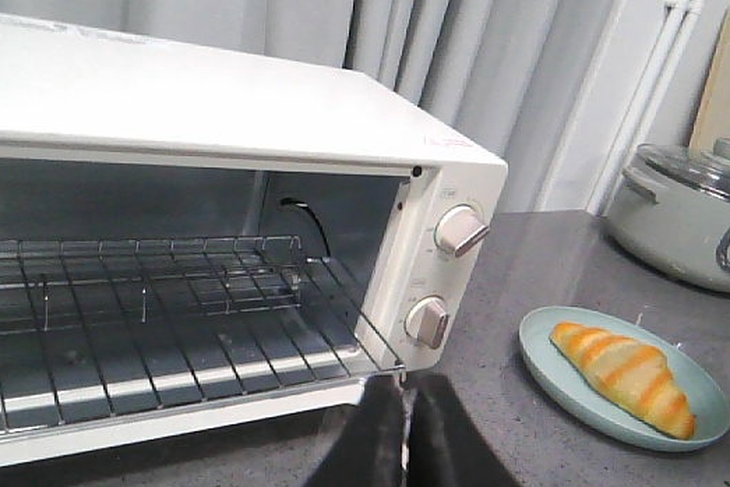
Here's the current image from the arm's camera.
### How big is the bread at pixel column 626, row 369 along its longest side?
around 139mm

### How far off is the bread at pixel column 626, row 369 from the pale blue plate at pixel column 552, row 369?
around 65mm

